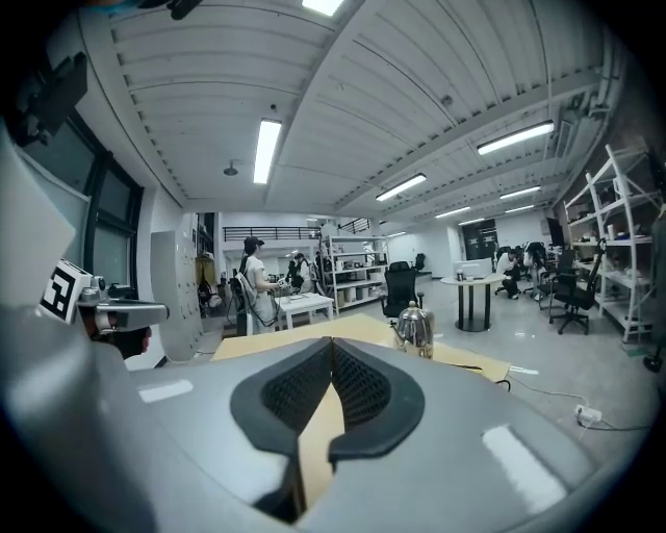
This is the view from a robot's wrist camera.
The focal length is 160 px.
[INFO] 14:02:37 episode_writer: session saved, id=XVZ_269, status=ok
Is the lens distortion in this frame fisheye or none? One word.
Fisheye
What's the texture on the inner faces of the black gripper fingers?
They have a dark, mesh-like textured surface.
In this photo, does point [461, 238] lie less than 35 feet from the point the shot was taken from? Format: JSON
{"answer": true}
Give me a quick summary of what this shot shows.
A wide wrist-cam view over a gripper with black fingers, facing a shiny metal vessel on a light wood-coloured table, with people, desks, office chairs and white shelving in a large room behind.
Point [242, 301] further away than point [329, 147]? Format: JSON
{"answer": false}
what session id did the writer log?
XVZ_269
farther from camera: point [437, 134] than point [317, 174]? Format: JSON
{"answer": false}
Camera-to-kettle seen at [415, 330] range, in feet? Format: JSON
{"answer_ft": 1.6}
